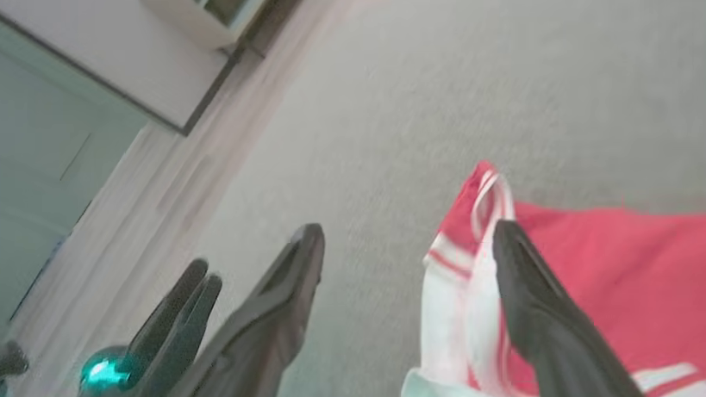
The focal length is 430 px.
- So how far is the surface at (498, 26) from the surface at (578, 114), in centimeters?
- around 15.0 centimetres
- How far back is the surface at (333, 323) relative to the surface at (547, 304), as seen by the camera, in centimeters?
- around 23.8 centimetres
- Which is nearer to the camera, would you say: the surface at (423, 202) or the surface at (578, 114)?
- the surface at (578, 114)
